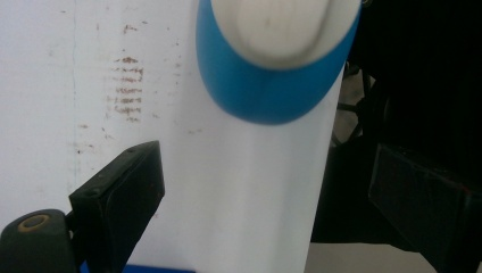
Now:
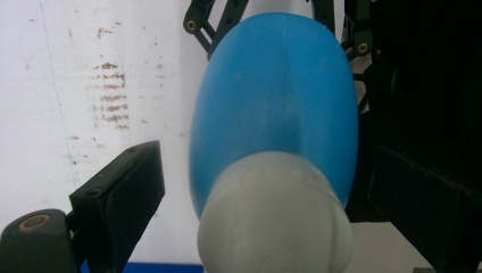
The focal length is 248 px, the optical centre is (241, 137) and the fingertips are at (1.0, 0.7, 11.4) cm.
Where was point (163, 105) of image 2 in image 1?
[176, 101]
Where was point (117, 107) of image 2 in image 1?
[131, 100]
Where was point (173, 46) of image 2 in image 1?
[192, 47]
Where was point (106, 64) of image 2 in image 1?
[127, 58]
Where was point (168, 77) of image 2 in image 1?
[184, 76]
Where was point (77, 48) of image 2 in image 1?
[102, 41]
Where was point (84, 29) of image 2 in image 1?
[112, 24]
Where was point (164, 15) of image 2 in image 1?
[189, 19]
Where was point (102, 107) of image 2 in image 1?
[117, 98]
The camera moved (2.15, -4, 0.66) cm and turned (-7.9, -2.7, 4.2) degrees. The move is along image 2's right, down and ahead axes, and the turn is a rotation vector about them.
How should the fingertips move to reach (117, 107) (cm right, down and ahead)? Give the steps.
Match in image 1: (131, 100)
Lens distortion: small
Corrected for the turn = (131, 100) rotated by (7.9, 2.7, -4.2) degrees = (138, 73)
Disparity in y = 73 - 107 = -34 px
Pixels from centre = 73 - 137 = -64 px
Depth = (focal length * move down - pixels from centre * move ahead) / disparity = (248 * (-4) - (-64) * 0.66) / (-34) = (-992 - (-42.24)) / (-34) = -949.76 / (-34) = 27.9 cm
Right of the camera = (x - centre x) * depth / focal length = (117 - 241) * 27.9 / 248 = -13.9 cm
Down from the camera = (y - centre y) * depth / focal length = (107 - 137) * 27.9 / 248 = -3.4 cm
From the fingertips = (right, down, depth) - fingertips = (-13.9, -3.4, 27.9) - (1.0, 0.7, 11.4) = (-14.9, -4.1, 16.5) cm
Between the fingers? no
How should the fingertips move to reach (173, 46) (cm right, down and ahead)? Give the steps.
Match in image 1: (192, 47)
Lens distortion: small
Corrected for the turn = (192, 47) rotated by (7.9, 2.7, -4.2) degrees = (193, 11)
Disparity in y = 11 - 46 = -35 px
Pixels from centre = 11 - 137 = -126 px
Depth = (focal length * move down - pixels from centre * move ahead) / disparity = (248 * (-4) - (-126) * 0.66) / (-35) = (-992 - (-83.16)) / (-35) = -908.84 / (-35) = 26.0 cm
Right of the camera = (x - centre x) * depth / focal length = (173 - 241) * 26.0 / 248 = -7.1 cm
Down from the camera = (y - centre y) * depth / focal length = (46 - 137) * 26.0 / 248 = -9.5 cm
From the fingertips = (right, down, depth) - fingertips = (-7.1, -9.5, 26.0) - (1.0, 0.7, 11.4) = (-8.1, -10.2, 14.6) cm
Between the fingers? no
